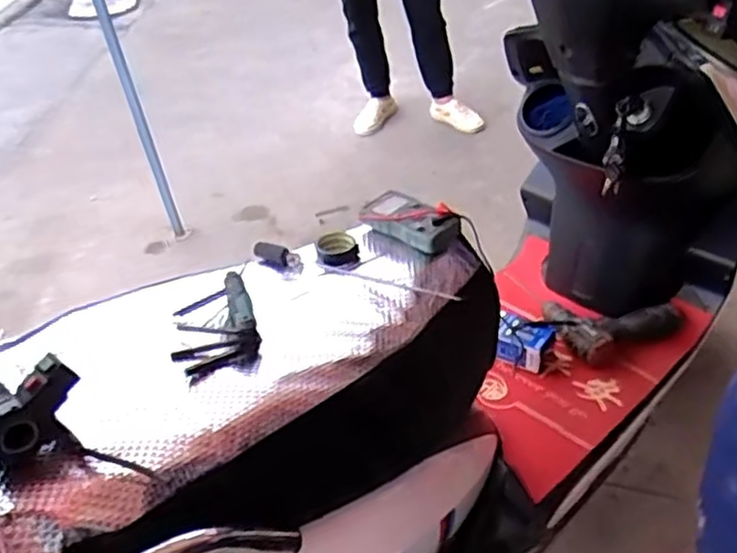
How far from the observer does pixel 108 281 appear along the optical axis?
2102mm

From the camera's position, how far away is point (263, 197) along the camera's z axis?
228.2cm

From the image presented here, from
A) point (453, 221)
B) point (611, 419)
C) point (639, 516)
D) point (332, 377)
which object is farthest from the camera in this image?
point (639, 516)

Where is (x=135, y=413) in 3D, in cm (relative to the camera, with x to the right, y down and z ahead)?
(-19.0, 11.2, 58.1)

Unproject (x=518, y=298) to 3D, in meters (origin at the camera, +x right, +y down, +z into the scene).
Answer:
(0.279, 0.041, 1.299)

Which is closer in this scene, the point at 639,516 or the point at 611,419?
the point at 611,419

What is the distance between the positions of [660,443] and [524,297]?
1.224 ft

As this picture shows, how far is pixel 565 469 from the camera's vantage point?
993mm

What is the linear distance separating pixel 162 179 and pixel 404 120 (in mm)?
832

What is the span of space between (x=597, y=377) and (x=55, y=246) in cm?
170.8

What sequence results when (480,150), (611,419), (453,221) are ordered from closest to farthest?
(453,221)
(611,419)
(480,150)

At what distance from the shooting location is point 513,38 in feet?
3.43

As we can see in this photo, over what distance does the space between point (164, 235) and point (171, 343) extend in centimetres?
162.3

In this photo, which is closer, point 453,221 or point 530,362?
point 453,221

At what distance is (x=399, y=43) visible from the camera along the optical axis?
2347mm

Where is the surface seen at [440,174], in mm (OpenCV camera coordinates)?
(220, -311, 2150)

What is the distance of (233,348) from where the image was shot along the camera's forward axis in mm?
651

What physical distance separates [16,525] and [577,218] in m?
0.93

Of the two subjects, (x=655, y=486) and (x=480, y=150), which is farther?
(x=480, y=150)

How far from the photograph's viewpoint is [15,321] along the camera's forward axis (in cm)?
201.7

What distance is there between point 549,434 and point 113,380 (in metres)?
0.68

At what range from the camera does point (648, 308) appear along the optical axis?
118.2 centimetres

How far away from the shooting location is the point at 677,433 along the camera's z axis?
130.5 centimetres
